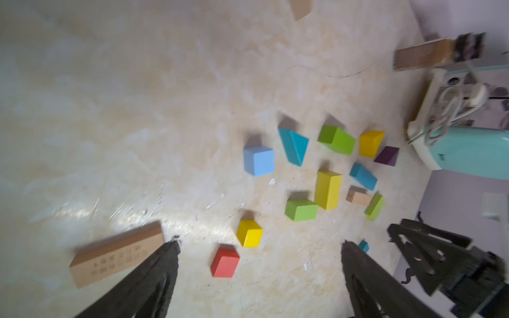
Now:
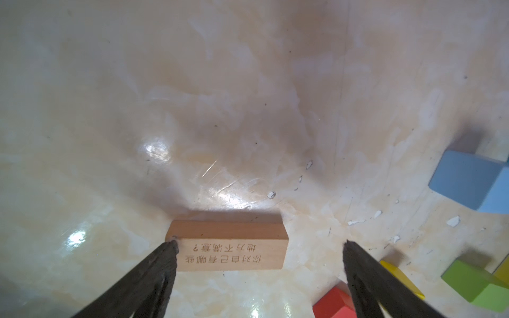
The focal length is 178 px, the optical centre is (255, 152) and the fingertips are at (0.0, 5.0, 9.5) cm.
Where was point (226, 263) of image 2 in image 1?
[123, 264]
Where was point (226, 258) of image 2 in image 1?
[121, 261]
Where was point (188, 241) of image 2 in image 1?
[87, 262]
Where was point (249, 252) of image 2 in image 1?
[137, 251]
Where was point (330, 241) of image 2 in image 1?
[200, 223]
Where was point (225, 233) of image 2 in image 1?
[115, 246]
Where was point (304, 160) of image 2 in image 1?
[157, 184]
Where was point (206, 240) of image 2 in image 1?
[102, 256]
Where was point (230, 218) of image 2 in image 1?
[120, 237]
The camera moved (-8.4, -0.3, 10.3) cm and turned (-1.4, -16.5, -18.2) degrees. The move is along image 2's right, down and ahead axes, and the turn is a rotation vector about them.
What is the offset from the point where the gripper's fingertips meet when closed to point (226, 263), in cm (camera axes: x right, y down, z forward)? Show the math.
In image 1: (123, 264)
Lens distortion: small
Without the rotation = (123, 264) rotated by (1.4, 16.5, 18.2) degrees = (169, 209)
Parallax in x = 169 − 226 = -57 px
Pixels from centre = 169 − 255 = -86 px
Depth = (focal length × move right − pixels from centre × move ahead) / parallax = (178 × (-8.4) − (-86) × 10.3) / (-57) = (-1495.2 − (-885.8)) / (-57) = -609.4 / (-57) = 10.7 cm
Right of the camera ≈ -1.8 cm
Down from the camera ≈ 6.2 cm
From the fingertips = (right, down, depth) − fingertips = (-1.8, 6.2, 10.7) − (0.0, 5.0, 9.5) = (-1.8, 1.2, 1.2) cm
Between the fingers? maybe
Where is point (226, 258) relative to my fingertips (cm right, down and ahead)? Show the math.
In image 1: (121, 261)
Lens distortion: small
Without the rotation = (121, 261) rotated by (1.4, 16.5, 18.2) degrees = (168, 206)
Parallax in x = 168 − 226 = -58 px
Pixels from centre = 168 − 255 = -87 px
Depth = (focal length × move right − pixels from centre × move ahead) / parallax = (178 × (-8.4) − (-87) × 10.3) / (-58) = (-1495.2 − (-896.1)) / (-58) = -599.1 / (-58) = 10.3 cm
Right of the camera ≈ -1.8 cm
Down from the camera ≈ 5.7 cm
From the fingertips = (right, down, depth) − fingertips = (-1.8, 5.7, 10.3) − (0.0, 5.0, 9.5) = (-1.8, 0.7, 0.8) cm
Between the fingers? maybe
